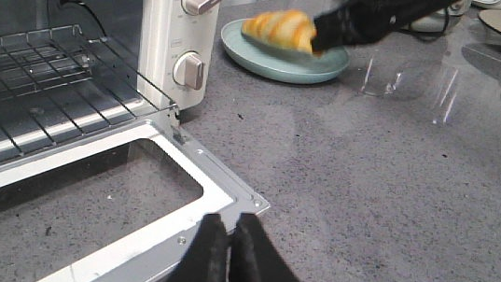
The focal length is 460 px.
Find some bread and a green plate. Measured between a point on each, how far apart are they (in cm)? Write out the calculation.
Bread: at (288, 29), depth ≈ 66.4 cm
Green plate: at (282, 64), depth ≈ 67.0 cm
Offset across the image ≈ 5.1 cm
Depth offset = 67.0 - 66.4 = 0.6 cm
Distance = sqrt(offset across the image^2 + depth offset^2) = sqrt(5.1^2 + 0.6^2) = 5.1 cm
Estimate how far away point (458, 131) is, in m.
0.591
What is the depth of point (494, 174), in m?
0.521
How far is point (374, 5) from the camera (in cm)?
53.2
